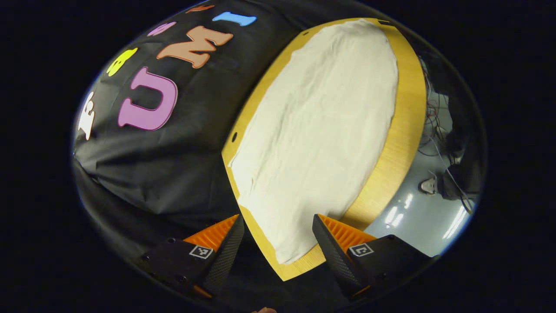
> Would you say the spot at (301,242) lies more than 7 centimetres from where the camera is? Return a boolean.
True
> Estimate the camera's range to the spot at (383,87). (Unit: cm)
13.9 centimetres.
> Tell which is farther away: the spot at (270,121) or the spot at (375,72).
The spot at (270,121).
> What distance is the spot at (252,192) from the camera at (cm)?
33.1 centimetres.
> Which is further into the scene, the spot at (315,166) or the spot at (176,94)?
The spot at (176,94).
